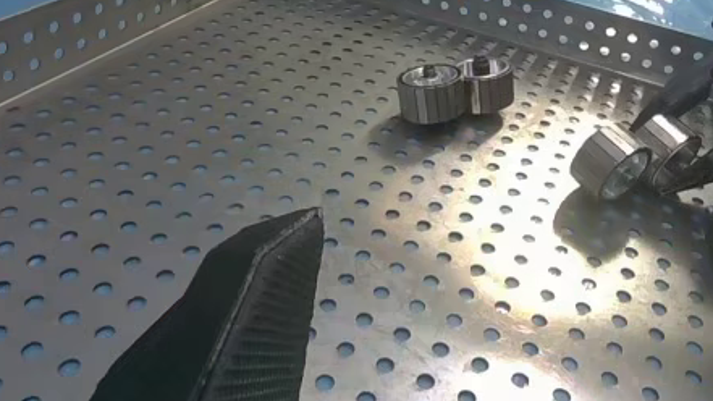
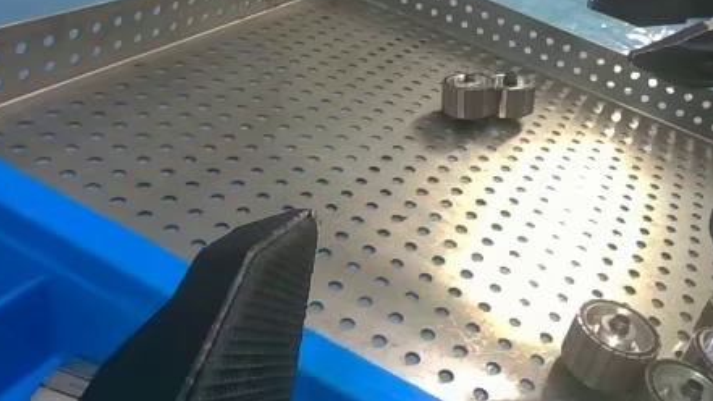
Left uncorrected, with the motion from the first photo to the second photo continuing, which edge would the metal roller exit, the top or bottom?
bottom

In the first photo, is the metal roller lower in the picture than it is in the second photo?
no

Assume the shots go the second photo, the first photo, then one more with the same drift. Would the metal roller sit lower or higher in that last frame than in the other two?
higher

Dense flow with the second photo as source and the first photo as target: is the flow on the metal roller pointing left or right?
left

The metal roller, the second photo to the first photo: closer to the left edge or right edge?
left edge

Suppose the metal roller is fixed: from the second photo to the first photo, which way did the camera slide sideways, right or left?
right

